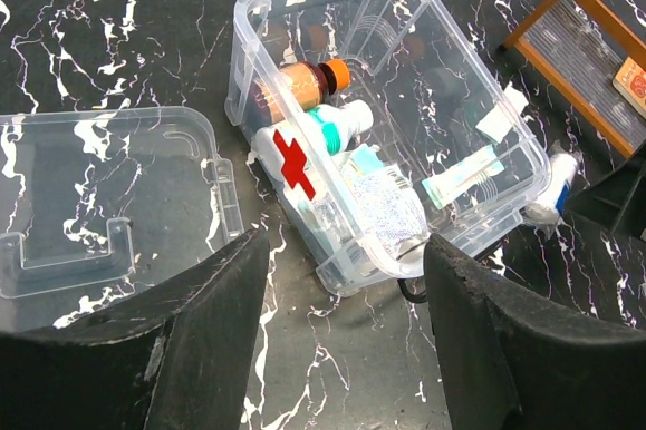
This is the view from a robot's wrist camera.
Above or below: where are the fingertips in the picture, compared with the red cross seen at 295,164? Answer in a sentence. The fingertips appear below the red cross seen at 295,164 in the picture.
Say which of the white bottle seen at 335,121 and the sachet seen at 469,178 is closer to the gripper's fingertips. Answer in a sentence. Out of the white bottle seen at 335,121 and the sachet seen at 469,178, the TCP is closer to the white bottle.
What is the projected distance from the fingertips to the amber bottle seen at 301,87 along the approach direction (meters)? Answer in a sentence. The gripper's remaining advance to be level with the amber bottle seen at 301,87 is 0.219m.
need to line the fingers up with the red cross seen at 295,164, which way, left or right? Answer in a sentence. From the hand's current position, the red cross seen at 295,164 is to the left.
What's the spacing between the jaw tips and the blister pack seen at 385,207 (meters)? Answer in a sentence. The gap between the jaw tips and the blister pack seen at 385,207 is about 0.205m.
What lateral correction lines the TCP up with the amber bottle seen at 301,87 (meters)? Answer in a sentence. Compared with the fingertips, the amber bottle seen at 301,87 sits off to the side by 0.040m to the left.
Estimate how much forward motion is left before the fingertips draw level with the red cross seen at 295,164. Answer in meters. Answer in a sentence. In the gripper's forward direction, the gap from the tips to the red cross seen at 295,164 measures 0.134m.
